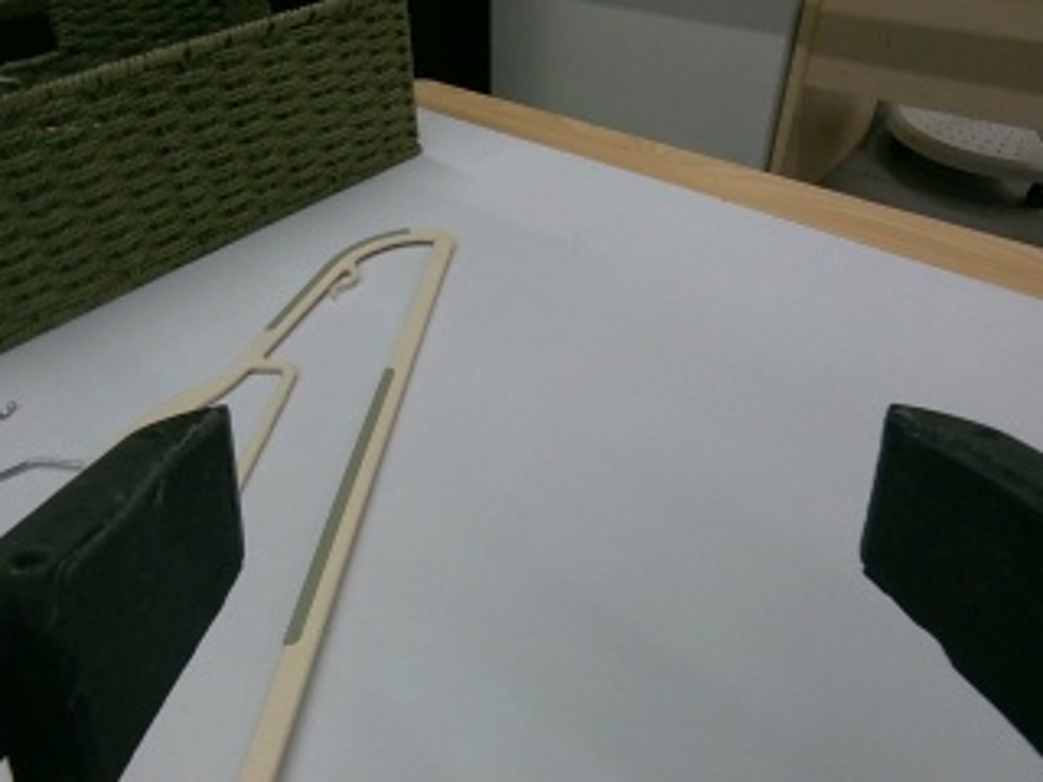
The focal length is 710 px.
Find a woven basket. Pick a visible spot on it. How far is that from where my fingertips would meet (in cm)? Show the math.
Where the fingertips would meet: pixel (543, 432), depth ≈ 11.2 cm
Woven basket: pixel (1, 210), depth ≈ 35.6 cm
Ahead = object depth - fingertip depth = 35.6 - 11.2 = 24.4 cm
Right of the fingertips ≈ -25.5 cm
Down from the fingertips ≈ -9.8 cm
Distance = sqrt(ahead^2 + right^2 + down^2) = sqrt(24.4^2 + (-25.5)^2 + (-9.8)^2) = 36.6 cm
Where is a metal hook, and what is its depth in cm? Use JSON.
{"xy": [24, 464], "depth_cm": 31.9}
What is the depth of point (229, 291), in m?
0.416
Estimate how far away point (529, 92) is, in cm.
175.6
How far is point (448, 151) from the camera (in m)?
0.543
